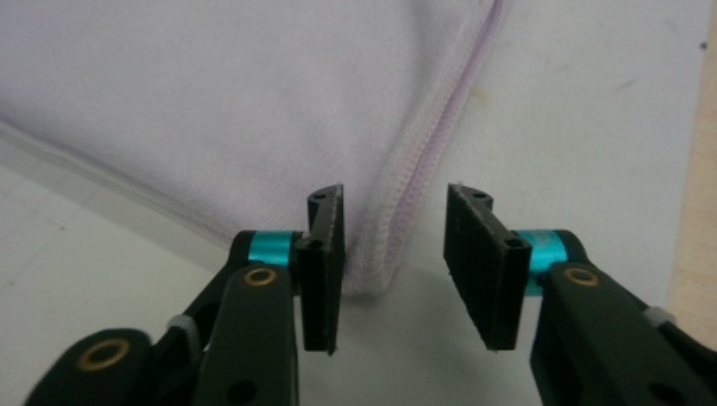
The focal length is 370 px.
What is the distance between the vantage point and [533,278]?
7.4 cm

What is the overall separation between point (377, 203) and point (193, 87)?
112 mm

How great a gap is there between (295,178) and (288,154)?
0.040 ft

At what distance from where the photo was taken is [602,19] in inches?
6.28

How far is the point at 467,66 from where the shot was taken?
156mm

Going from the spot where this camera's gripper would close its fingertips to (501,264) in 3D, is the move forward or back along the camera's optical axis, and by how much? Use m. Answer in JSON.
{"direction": "back", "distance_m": 0.042}

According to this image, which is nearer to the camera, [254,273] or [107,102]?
[254,273]

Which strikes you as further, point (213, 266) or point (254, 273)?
point (213, 266)

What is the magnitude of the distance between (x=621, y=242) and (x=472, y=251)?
64 mm

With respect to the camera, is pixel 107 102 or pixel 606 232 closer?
pixel 606 232

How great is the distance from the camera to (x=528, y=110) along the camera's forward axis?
0.462 ft

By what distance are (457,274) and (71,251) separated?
0.458 ft

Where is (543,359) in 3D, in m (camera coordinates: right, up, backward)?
(0.035, -0.030, -0.070)

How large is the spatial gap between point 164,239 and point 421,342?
98 mm

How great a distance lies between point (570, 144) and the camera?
131 mm

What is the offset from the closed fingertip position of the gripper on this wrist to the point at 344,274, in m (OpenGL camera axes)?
(-0.013, -0.017, -0.005)

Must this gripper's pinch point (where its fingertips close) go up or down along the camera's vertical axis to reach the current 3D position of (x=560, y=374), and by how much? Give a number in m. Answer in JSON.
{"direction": "down", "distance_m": 0.024}

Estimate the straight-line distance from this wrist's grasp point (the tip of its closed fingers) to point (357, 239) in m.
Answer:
0.014

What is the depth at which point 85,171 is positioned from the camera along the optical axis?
0.157 meters

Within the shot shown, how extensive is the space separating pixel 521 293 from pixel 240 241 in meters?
0.059

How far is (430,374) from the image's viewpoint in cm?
10.1

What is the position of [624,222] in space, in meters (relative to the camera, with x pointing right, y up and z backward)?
(0.084, -0.006, -0.115)

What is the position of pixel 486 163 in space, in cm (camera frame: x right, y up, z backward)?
(4.6, 1.4, -13.2)

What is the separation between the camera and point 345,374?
0.104m

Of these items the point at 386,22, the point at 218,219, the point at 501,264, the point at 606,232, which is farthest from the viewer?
the point at 386,22

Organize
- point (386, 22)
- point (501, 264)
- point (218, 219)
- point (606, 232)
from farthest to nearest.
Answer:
point (386, 22) → point (218, 219) → point (606, 232) → point (501, 264)

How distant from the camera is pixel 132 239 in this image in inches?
5.37
